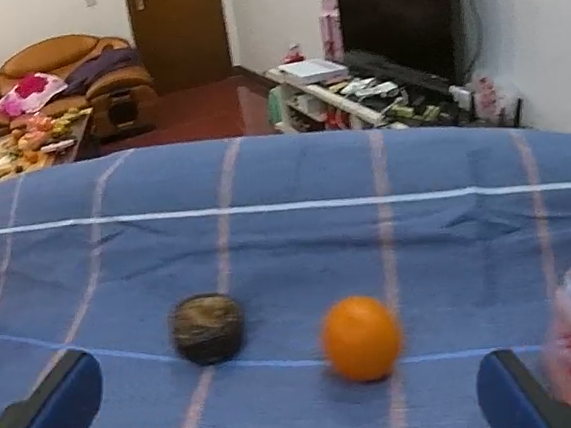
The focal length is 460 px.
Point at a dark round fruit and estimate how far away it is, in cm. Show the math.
Pixel: (208, 321)
Edges: (170, 333), (244, 325)
Apparent size = sqrt((244 - 170)^2 + (333 - 325)^2) = 74 px
Physical size ≈ 3.6 cm
Distance from the camera = focal length * physical size / apparent size = 460 * 3.6 / 74 = 22.4 cm
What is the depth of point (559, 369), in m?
0.17
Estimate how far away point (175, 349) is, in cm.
22.5
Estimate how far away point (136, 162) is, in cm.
29.4
